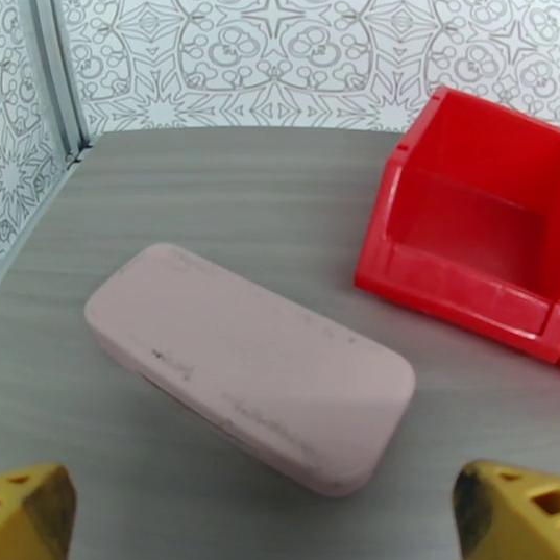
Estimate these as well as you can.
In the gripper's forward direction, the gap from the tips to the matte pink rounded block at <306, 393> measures 78 millimetres.
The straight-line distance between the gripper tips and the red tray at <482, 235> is 257 millimetres.
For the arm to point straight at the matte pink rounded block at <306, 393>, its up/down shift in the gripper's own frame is 36 millimetres down.
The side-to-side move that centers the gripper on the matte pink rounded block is 20 millimetres to the right.
